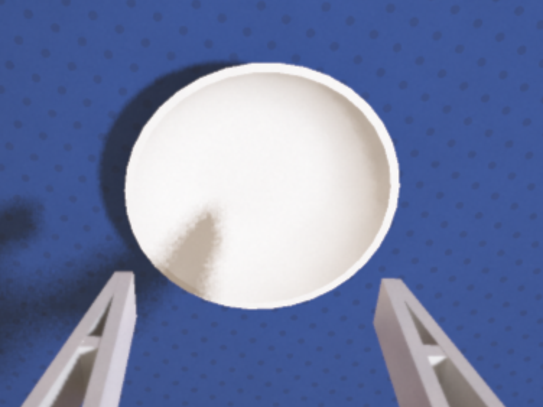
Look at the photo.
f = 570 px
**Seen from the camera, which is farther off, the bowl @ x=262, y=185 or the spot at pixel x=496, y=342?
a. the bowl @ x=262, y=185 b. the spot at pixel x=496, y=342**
b. the spot at pixel x=496, y=342

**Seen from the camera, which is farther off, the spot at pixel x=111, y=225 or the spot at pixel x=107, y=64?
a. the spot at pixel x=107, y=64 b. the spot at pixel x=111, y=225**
b. the spot at pixel x=111, y=225

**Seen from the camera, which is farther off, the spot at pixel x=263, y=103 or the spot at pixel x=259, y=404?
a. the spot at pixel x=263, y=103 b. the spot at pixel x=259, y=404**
b. the spot at pixel x=259, y=404

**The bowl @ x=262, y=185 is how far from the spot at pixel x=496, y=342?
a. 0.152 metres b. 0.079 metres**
a. 0.152 metres

